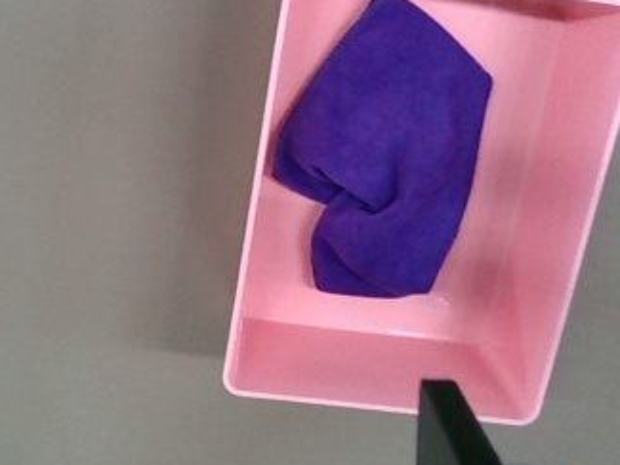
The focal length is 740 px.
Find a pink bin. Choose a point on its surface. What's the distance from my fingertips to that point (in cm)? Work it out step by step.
Where the fingertips would meet: pixel (209, 395), depth ≈ 16.4 cm
Pink bin: pixel (561, 52), depth ≈ 58.2 cm
Forward = object depth − fingertip depth = 58.2 − 16.4 = 41.8 cm
Right of the fingertips ≈ 25.1 cm
Down from the fingertips ≈ -11.9 cm
Distance = √(forward² + right² + down²) = √(41.8² + 25.1² + (-11.9)²) = 50.2 cm
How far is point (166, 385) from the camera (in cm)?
64.4
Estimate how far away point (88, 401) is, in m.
0.644
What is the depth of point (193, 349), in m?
0.636
